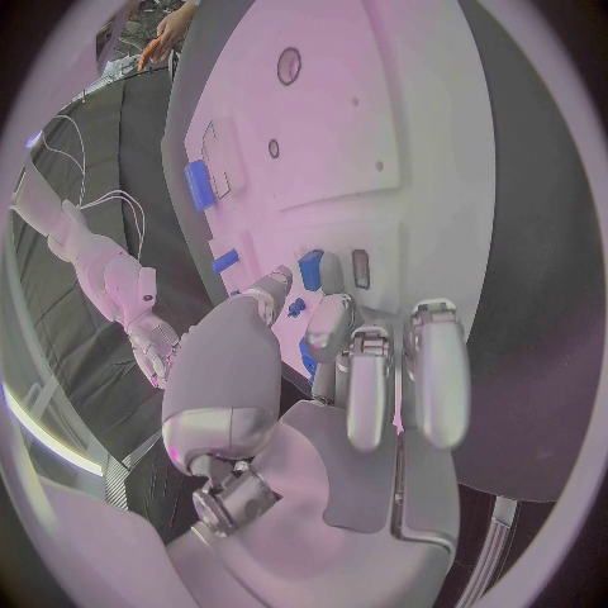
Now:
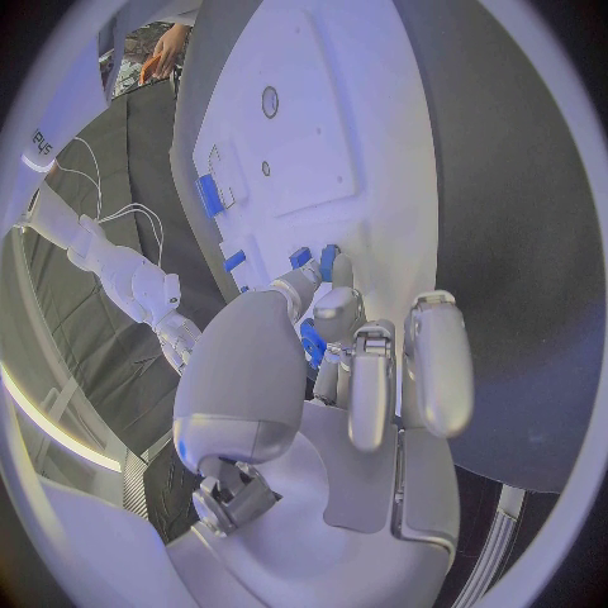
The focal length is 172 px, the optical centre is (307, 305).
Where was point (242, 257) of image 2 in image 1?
[234, 258]
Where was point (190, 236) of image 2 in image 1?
[178, 232]
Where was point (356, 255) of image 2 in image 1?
[389, 264]
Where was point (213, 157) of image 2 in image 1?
[208, 137]
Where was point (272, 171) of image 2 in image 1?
[283, 152]
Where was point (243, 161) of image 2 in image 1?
[244, 142]
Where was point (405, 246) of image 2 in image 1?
[451, 259]
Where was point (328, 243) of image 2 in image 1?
[352, 247]
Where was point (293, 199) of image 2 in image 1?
[308, 187]
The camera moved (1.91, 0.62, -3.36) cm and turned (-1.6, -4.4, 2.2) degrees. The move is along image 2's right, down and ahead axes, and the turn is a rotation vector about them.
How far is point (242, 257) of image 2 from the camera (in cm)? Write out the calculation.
In image 1: (234, 258)
Lens distortion: too large to triangulate
Estimated depth ≈ 26.2 cm
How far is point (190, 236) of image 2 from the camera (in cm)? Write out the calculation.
In image 1: (178, 232)
Lens distortion: too large to triangulate
Estimated depth ≈ 94.2 cm
